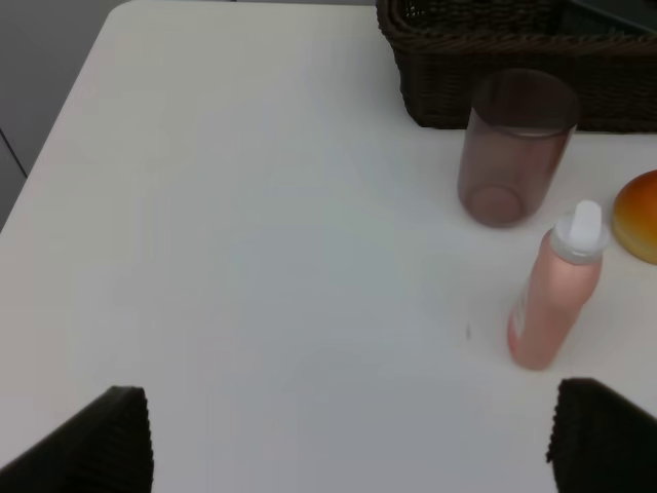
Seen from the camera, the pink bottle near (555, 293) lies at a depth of 13 in.
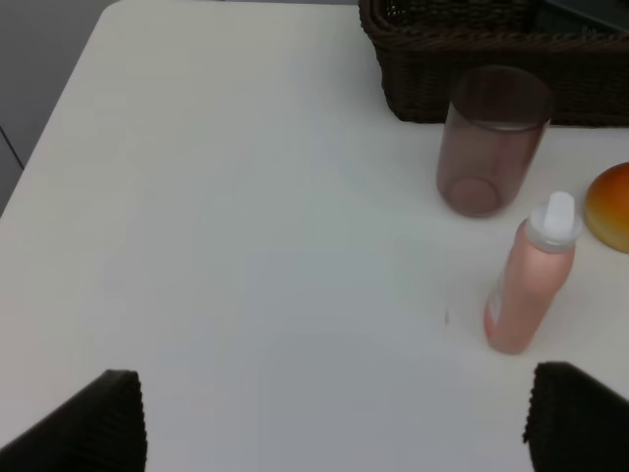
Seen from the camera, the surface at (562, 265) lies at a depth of 13 in.
